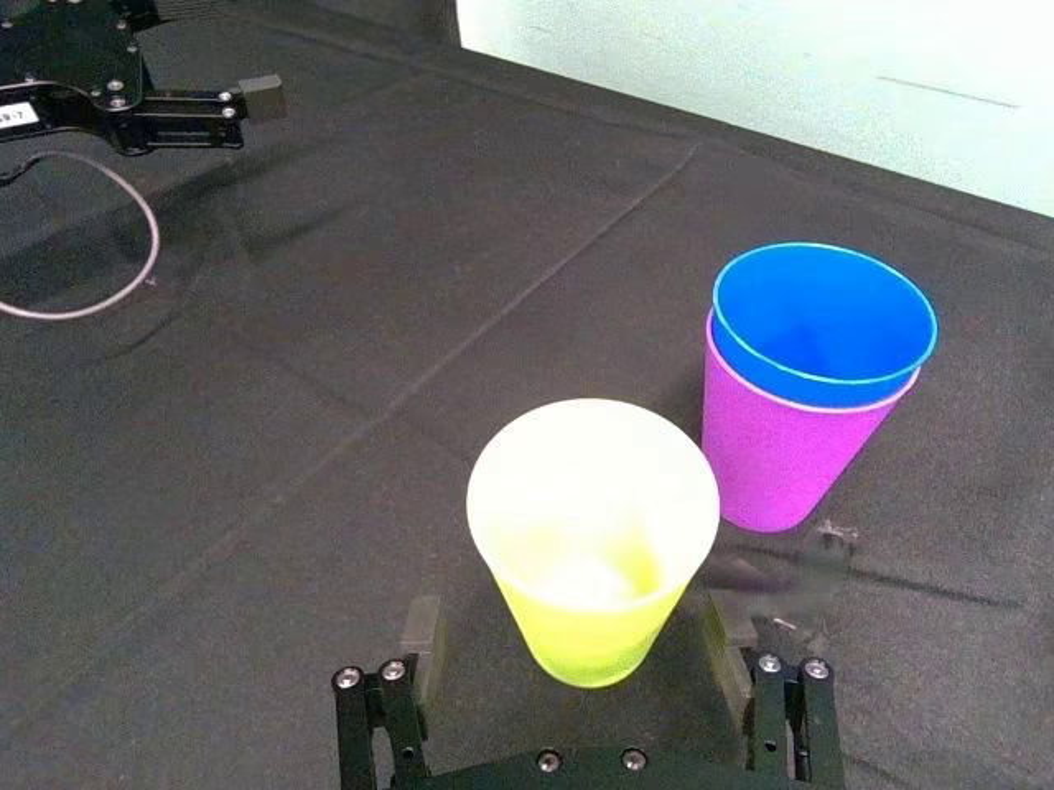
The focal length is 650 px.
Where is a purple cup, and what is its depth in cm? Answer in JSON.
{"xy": [774, 451], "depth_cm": 20.3}
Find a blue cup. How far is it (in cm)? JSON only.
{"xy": [820, 325], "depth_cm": 22.8}
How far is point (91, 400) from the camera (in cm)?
31.1
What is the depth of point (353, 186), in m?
0.435
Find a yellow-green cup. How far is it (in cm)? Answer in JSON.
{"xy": [605, 530], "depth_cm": 21.3}
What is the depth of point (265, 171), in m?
0.454
